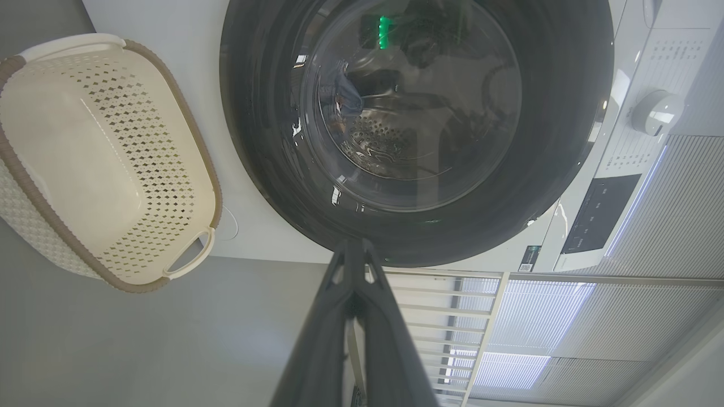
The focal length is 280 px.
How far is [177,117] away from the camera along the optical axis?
0.40 m

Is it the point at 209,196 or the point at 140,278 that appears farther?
the point at 209,196

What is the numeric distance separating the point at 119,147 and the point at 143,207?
0.10m

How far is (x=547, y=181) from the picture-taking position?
34.5 cm

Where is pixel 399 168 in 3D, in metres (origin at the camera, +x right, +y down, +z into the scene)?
(0.060, -0.046, 0.438)

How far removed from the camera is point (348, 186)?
44.2 centimetres

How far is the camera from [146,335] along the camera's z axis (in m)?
0.47

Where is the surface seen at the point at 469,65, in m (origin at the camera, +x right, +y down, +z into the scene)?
(0.139, -0.169, 0.350)

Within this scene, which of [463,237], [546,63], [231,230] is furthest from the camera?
[231,230]

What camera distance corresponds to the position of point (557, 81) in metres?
0.30

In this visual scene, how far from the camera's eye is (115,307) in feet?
1.37

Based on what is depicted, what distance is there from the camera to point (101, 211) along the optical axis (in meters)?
0.40

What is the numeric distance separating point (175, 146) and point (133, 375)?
1.271 feet

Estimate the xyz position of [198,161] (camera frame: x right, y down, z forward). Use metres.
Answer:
(-0.264, -0.058, 0.445)

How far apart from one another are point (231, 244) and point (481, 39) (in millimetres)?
552

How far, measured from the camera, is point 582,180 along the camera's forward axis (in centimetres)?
36.0

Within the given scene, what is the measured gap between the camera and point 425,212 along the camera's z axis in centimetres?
42.4

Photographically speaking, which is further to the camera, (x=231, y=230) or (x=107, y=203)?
(x=231, y=230)

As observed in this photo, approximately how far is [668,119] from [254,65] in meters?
0.47

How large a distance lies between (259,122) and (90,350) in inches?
16.11

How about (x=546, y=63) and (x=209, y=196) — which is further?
(x=209, y=196)

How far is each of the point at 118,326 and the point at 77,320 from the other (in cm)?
6.9

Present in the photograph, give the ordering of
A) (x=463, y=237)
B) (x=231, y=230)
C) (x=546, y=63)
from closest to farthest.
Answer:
(x=546, y=63), (x=463, y=237), (x=231, y=230)
